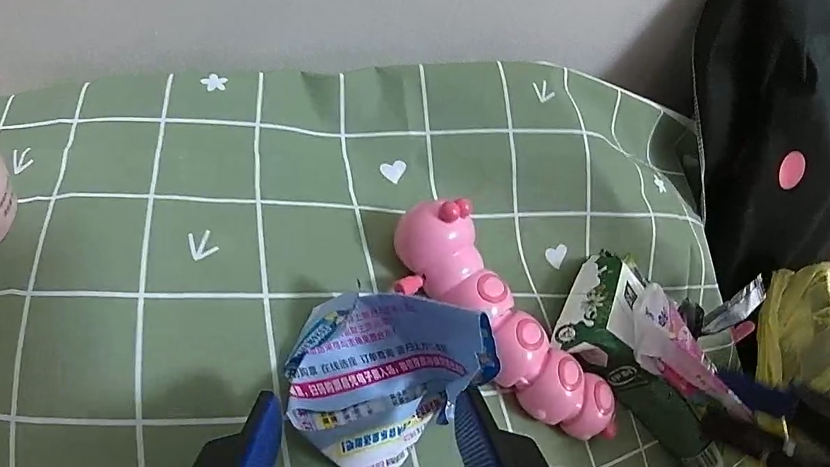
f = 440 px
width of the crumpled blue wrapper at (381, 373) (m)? Around 0.062 metres, I'd say.
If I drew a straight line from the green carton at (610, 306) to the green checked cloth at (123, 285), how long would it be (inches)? They're about 8.7 inches apart.
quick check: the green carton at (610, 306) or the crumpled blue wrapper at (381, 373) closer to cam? The crumpled blue wrapper, it seems.
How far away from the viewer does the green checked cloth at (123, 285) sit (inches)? 5.9 inches, roughly.
